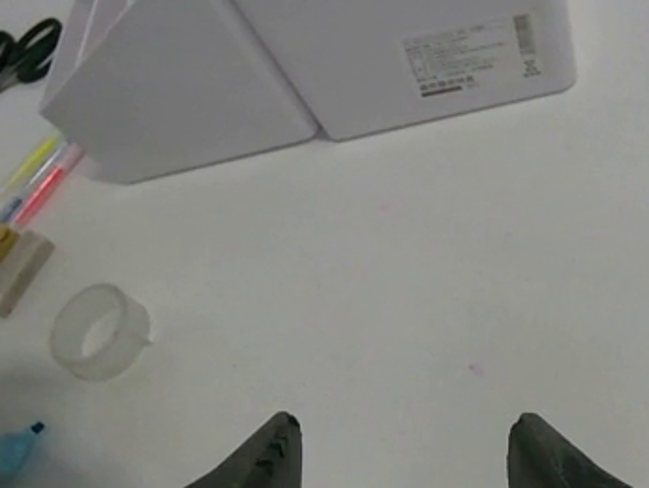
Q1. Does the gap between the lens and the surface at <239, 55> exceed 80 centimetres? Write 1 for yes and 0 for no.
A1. 0

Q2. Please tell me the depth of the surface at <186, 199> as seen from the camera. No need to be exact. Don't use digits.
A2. Forty-five centimetres

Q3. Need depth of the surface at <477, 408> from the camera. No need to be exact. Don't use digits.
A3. Thirty-one centimetres

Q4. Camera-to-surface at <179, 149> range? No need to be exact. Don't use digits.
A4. Forty-five centimetres

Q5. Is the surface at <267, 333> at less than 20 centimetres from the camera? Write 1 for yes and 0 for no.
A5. 0

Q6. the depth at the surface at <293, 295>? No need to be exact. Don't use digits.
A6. Thirty-eight centimetres

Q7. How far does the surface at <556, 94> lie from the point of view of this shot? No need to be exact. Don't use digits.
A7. Thirty-eight centimetres

